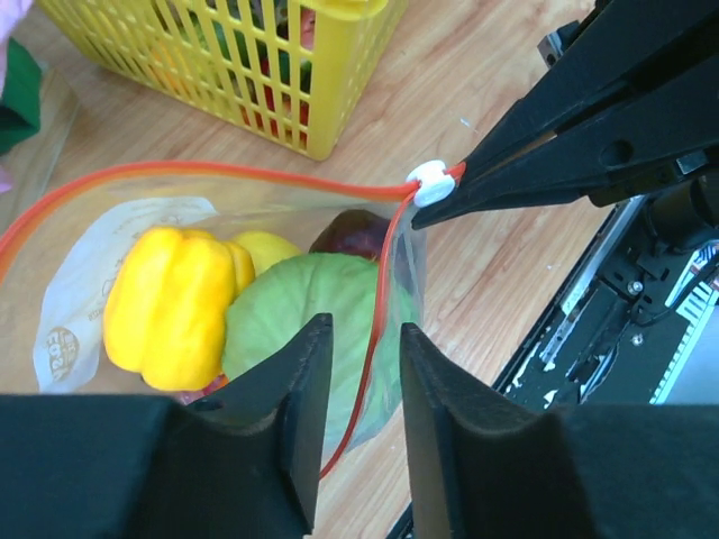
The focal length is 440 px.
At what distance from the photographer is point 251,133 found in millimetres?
431

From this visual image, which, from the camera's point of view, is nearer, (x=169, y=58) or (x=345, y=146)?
(x=169, y=58)

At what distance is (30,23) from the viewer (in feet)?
1.410

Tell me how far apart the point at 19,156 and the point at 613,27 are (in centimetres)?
42.3

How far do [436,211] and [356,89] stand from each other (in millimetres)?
248

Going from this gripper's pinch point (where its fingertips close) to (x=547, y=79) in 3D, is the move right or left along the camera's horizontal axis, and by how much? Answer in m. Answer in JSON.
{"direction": "right", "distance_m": 0.059}

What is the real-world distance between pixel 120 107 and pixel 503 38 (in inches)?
16.52

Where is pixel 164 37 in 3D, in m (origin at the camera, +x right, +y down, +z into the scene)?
(-0.147, -0.172, 0.316)

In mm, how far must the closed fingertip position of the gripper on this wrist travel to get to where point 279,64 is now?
220

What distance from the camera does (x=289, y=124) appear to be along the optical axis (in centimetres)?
36.6

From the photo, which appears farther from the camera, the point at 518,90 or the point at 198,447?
the point at 518,90

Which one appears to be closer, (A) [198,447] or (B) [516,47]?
(A) [198,447]

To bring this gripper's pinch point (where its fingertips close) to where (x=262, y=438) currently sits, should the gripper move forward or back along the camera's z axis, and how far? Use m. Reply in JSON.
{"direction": "back", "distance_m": 0.095}

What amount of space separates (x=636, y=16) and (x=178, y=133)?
40.2 centimetres

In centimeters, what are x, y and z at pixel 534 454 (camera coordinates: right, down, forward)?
(1.5, 1.6, 3.8)

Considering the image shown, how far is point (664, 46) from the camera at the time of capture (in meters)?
0.116

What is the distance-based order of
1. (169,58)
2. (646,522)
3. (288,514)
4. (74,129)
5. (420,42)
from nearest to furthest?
(646,522) → (288,514) → (169,58) → (74,129) → (420,42)

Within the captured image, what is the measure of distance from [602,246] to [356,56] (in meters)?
0.317

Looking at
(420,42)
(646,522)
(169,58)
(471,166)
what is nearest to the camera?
(646,522)

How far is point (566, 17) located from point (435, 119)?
0.231 meters

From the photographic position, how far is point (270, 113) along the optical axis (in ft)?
1.194

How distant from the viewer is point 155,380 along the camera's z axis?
0.732ft

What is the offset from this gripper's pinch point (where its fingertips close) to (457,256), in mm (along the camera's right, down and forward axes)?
(89, -35, 276)

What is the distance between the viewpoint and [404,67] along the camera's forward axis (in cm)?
47.4

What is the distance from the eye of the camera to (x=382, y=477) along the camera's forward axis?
0.367 m

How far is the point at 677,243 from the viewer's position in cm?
42.8

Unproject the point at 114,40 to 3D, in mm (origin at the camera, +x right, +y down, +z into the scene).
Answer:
(-207, -191, 355)
